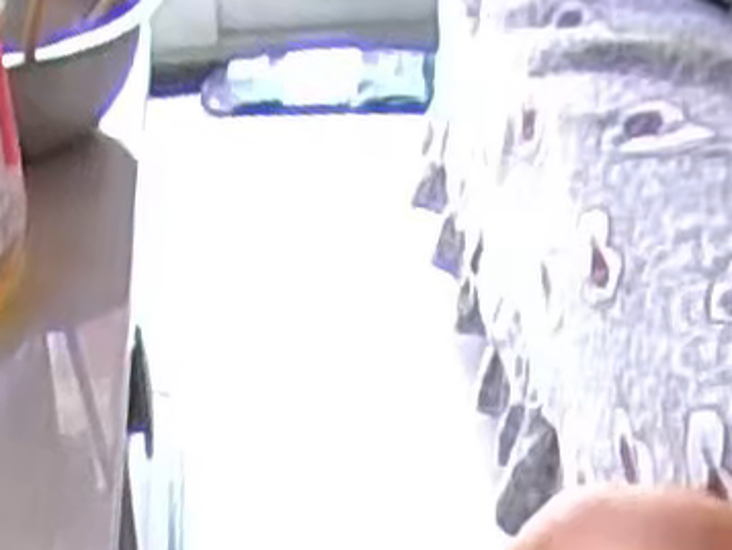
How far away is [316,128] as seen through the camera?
223.2 cm

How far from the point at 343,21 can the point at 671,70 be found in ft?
5.126

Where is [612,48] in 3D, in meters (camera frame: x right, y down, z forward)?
(0.198, -0.183, 1.177)

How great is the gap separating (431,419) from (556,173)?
63.6cm

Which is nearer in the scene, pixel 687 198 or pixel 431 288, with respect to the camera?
pixel 687 198

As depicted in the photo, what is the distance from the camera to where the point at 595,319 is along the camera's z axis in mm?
964

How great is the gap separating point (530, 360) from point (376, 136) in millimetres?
1001

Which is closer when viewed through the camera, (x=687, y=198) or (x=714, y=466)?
(x=714, y=466)

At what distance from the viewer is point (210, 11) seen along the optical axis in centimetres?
231.4

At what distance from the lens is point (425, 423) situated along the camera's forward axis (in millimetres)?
1669

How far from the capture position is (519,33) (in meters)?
1.297

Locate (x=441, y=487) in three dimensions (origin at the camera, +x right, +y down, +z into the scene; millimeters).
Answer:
(86, 240, 1618)

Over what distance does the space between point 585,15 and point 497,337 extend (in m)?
0.296

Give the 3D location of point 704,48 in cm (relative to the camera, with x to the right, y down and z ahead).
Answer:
(26.2, -17.5, 113.3)

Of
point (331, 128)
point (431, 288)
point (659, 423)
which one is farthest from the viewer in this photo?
point (331, 128)

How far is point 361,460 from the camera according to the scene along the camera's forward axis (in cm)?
175.8

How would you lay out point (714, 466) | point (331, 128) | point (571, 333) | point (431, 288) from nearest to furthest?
point (714, 466), point (571, 333), point (431, 288), point (331, 128)

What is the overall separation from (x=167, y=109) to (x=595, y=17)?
1.169m

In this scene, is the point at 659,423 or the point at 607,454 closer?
the point at 659,423

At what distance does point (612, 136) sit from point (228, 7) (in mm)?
1501

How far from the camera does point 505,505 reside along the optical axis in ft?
3.946

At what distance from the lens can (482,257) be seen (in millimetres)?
1426

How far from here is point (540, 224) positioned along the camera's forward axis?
3.643 ft
